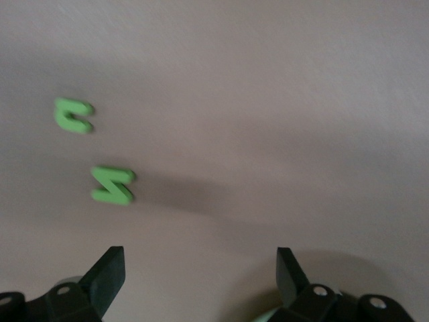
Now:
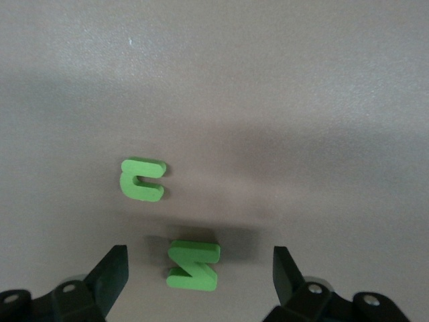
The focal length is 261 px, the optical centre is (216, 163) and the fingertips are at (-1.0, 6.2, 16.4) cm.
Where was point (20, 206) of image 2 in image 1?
out of view
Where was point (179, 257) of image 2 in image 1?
[100, 177]
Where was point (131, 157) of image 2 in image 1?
[62, 97]
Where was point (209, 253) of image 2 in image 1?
[122, 175]
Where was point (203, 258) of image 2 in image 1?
[117, 178]
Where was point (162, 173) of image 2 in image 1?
[87, 112]
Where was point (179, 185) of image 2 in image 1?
[102, 123]
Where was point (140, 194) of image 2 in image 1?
[70, 126]
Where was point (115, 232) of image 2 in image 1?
[47, 154]
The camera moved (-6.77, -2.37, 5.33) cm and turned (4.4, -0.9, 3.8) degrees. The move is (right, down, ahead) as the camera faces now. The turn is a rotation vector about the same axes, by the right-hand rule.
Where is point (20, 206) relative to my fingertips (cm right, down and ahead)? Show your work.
Match in image 1: out of view, so can't triangulate
Depth by eye ≈ 16.4 cm
Right of the camera ≈ -12.5 cm
Down from the camera ≈ 2.7 cm
Offset = (right, down, depth) − fingertips = (-12.5, 2.7, 16.4) − (-1.0, 6.2, 16.4) = (-11.5, -3.5, 0.0) cm
Between the fingers? no
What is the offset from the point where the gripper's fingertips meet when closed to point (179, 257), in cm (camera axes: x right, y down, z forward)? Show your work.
Match in image 1: (100, 177)
Lens distortion: small
Corrected for the turn = (100, 177) rotated by (-4.4, 0.9, -3.8) degrees = (106, 205)
Shift in x = 106 − 179 = -73 px
Pixels from centre = 106 − 216 = -110 px
Depth = (focal length × move right − pixels from centre × move ahead) / shift = (261 × (-6.77) − (-110) × 5.33) / (-73) = (-1766.97 − (-586.3)) / (-73) = -1180.67 / (-73) = 16.2 cm
Right of the camera = (x − centre x) × depth / focal length = (179 − 216) × 16.2 / 261 = -2.3 cm
Down from the camera = (y − centre y) × depth / focal length = (257 − 163) × 16.2 / 261 = 5.8 cm
Offset = (right, down, depth) − fingertips = (-2.3, 5.8, 16.2) − (-1.0, 6.2, 16.4) = (-1.3, -0.4, -0.2) cm
Between the fingers? yes
